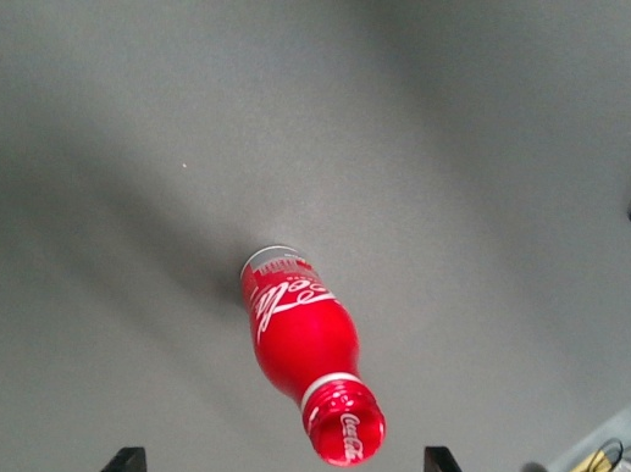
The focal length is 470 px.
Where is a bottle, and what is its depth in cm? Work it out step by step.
Position in the image: (305, 336)
Edge pixels: (271, 382), (354, 327)
Apparent span = √((354 - 271)² + (382 - 327)²) = 100 px
True span ≈ 4.5 cm
Distance from the camera = focal length · true span / apparent span = 470 · 4.5 / 100 = 21.1 cm
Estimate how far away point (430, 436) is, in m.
0.41
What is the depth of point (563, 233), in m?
0.38
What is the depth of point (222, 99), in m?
0.28
